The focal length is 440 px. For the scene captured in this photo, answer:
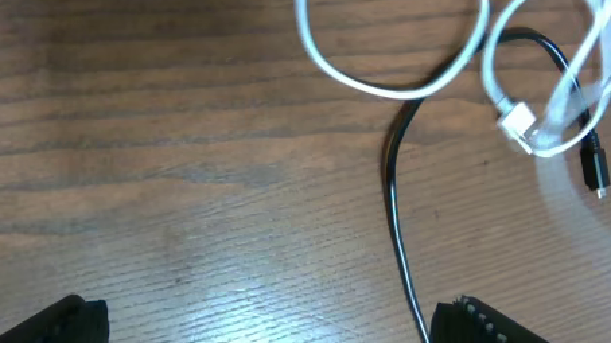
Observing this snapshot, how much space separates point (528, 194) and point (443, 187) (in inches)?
2.09

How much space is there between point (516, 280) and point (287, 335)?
0.13 m

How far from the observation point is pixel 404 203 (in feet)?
0.74

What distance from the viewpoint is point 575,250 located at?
10.23 inches

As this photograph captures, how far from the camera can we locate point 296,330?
213mm

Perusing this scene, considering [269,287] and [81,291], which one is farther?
[269,287]

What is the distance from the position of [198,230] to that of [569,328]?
0.22m

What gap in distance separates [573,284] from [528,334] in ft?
0.72

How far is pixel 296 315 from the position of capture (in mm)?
212

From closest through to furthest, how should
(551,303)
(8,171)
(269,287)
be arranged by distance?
1. (8,171)
2. (269,287)
3. (551,303)

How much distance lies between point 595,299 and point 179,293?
0.24 meters

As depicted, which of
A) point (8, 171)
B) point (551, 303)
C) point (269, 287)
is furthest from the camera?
point (551, 303)

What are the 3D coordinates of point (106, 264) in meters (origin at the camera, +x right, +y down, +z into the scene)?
(-0.087, 0.041, 0.185)

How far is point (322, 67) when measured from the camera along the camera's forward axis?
208 mm

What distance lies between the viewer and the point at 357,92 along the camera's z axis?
214 mm

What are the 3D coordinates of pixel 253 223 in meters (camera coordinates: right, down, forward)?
(-0.025, 0.024, 0.203)

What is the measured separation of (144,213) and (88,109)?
5.0 centimetres

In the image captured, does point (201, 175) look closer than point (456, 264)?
Yes

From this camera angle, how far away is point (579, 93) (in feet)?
0.83

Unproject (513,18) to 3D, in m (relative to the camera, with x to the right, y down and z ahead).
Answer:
(0.109, -0.081, 0.238)

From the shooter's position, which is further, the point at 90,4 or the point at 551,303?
the point at 551,303

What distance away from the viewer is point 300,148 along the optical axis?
20.7 cm

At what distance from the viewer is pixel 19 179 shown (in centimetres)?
17.2
